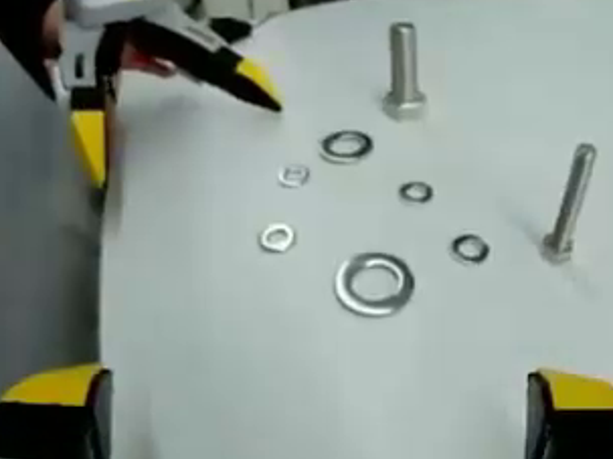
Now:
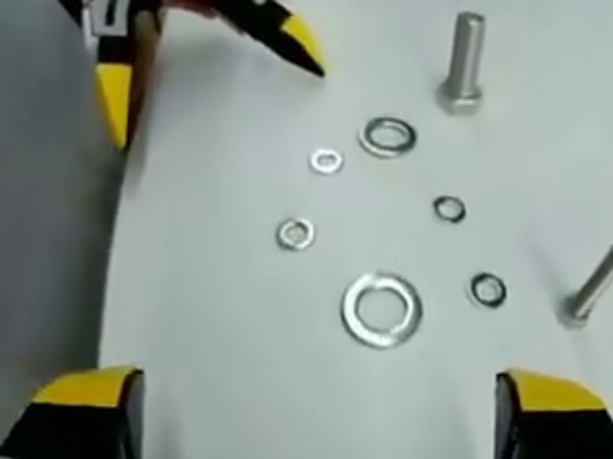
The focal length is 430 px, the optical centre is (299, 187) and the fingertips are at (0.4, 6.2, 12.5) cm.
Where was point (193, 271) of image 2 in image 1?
[183, 286]
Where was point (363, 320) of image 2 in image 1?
[357, 295]
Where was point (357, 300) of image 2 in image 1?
[347, 279]
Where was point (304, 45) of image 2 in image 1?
[259, 83]
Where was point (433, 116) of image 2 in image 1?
[385, 123]
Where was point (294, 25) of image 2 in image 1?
[247, 67]
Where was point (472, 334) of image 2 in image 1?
[464, 289]
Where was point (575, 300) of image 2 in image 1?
[554, 234]
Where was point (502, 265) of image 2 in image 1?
[479, 227]
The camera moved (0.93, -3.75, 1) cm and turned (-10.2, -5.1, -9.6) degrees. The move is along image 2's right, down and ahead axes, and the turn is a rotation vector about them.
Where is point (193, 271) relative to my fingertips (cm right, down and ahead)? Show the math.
Match in image 1: (183, 286)
Lens distortion: small
With the camera's turn undone = (183, 286) rotated by (10.2, 5.1, 9.6) degrees = (217, 190)
Shift in y = 190 - 271 = -81 px
Pixels from centre = 190 - 187 = 3 px
Depth = (focal length · move down - pixels from centre · move ahead) / shift = (430 · (-3.75) - 3 · 1) / (-81) = (-1612.5 - 3) / (-81) = -1615.5 / (-81) = 19.9 cm
Right of the camera ≈ -5.1 cm
Down from the camera ≈ 4.1 cm
Offset = (right, down, depth) - fingertips = (-5.1, 4.1, 19.9) - (0.4, 6.2, 12.5) = (-5.5, -2.1, 7.4) cm
If I closed now, would that point be between the fingertips? no
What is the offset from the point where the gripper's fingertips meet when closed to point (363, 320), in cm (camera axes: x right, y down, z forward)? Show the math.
Match in image 1: (357, 295)
Lens distortion: small
With the camera's turn undone = (357, 295) rotated by (10.2, 5.1, 9.6) degrees = (382, 229)
Shift in y = 229 - 320 = -91 px
Pixels from centre = 229 - 187 = 42 px
Depth = (focal length · move down - pixels from centre · move ahead) / shift = (430 · (-3.75) - 42 · 1) / (-91) = (-1612.5 - 42) / (-91) = -1654.5 / (-91) = 18.2 cm
Right of the camera ≈ 2.8 cm
Down from the camera ≈ 5.9 cm
Offset = (right, down, depth) - fingertips = (2.8, 5.9, 18.2) - (0.4, 6.2, 12.5) = (2.4, -0.3, 5.7) cm
If I closed now, would that point be between the fingertips? no
